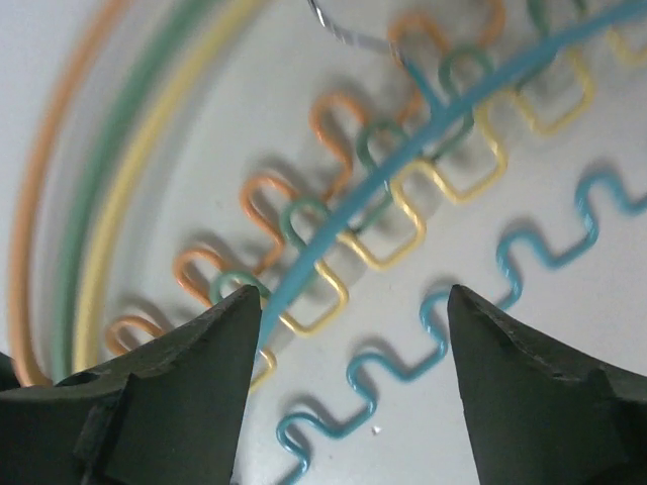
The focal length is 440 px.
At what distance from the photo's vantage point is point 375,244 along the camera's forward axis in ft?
0.69

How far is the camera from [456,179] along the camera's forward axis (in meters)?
0.20

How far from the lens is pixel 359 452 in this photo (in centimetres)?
23.5

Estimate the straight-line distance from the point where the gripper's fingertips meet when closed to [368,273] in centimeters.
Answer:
6.6

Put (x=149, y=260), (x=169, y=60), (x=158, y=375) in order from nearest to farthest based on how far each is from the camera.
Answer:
(x=158, y=375) < (x=169, y=60) < (x=149, y=260)

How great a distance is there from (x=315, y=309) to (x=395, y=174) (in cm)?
7.6

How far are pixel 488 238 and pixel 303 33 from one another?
129mm

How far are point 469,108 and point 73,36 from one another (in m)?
0.17

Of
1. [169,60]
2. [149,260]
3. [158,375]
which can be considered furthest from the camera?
[149,260]

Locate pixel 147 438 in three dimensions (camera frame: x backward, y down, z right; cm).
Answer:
(-7.1, 3.1, -2.8)

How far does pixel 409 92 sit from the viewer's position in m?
0.20

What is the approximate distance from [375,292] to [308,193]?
0.193 feet

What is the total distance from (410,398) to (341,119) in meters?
0.15

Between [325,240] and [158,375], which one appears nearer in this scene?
[158,375]

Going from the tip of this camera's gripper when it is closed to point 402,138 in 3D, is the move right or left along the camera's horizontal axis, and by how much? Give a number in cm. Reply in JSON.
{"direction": "right", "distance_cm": 2.6}

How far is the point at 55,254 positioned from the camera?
211mm

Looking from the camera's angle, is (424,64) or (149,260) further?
(149,260)

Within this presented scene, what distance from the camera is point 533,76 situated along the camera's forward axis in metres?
0.19

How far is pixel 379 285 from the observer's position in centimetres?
21.6

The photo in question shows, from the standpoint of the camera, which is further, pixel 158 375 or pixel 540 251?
pixel 540 251

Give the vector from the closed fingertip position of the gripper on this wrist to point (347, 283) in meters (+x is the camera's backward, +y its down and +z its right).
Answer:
(-0.066, 0.003, 0.001)

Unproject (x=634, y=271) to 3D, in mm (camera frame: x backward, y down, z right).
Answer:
(-214, 15, 163)

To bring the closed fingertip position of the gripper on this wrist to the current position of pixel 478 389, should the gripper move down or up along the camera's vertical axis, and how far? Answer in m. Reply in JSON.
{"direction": "down", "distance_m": 0.021}

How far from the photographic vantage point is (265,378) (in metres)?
0.22

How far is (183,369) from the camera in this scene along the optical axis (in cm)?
8.5

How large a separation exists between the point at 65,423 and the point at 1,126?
7.83 inches

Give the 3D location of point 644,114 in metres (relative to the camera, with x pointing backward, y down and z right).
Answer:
(-0.197, -0.062, 0.155)
